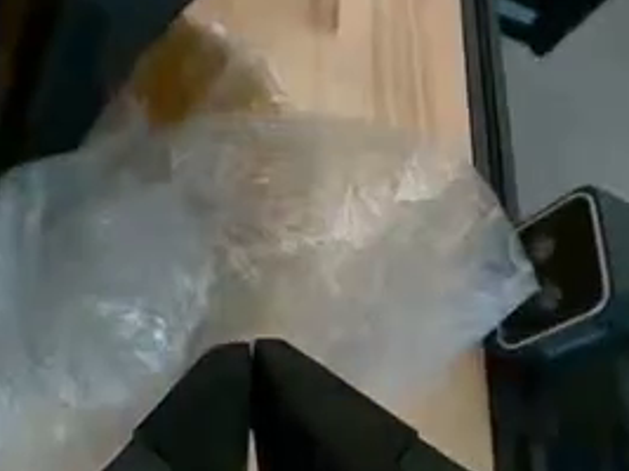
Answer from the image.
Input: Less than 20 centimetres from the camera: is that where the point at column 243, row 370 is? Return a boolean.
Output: true
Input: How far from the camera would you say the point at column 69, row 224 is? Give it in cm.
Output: It's roughly 16.0 centimetres from the lens.
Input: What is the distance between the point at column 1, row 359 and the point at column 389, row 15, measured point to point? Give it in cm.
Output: My estimate is 26.0 centimetres.
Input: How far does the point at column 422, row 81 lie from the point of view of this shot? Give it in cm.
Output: Roughly 34.2 centimetres from the viewpoint.
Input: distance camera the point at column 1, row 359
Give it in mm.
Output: Somewhere near 149 millimetres.
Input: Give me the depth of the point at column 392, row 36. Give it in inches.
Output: Roughly 13.7 inches from the viewpoint.
